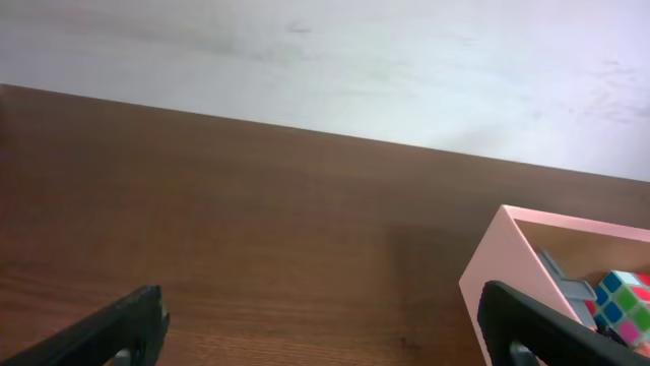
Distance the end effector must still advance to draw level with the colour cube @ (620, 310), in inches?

5.7

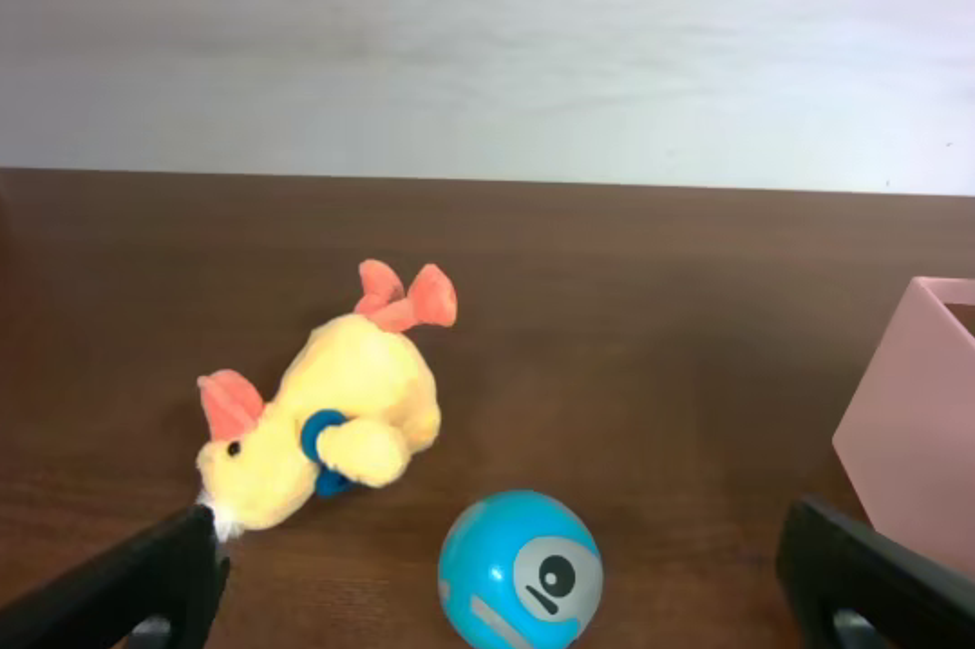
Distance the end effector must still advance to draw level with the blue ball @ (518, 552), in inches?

2.7

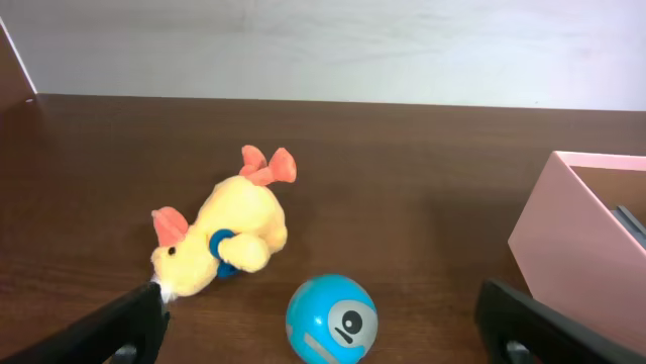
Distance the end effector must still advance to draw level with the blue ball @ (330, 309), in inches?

2.7

